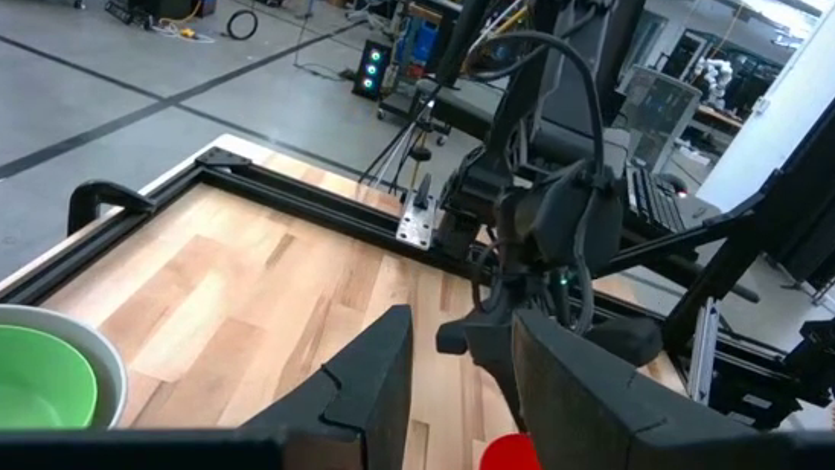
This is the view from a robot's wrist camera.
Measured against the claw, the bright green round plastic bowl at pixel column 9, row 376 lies left.
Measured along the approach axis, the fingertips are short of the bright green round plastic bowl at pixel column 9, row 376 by 176 millimetres.
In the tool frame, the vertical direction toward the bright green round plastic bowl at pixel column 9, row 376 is down.
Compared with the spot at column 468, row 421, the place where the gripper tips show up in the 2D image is higher.
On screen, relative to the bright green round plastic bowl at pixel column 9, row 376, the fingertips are higher.
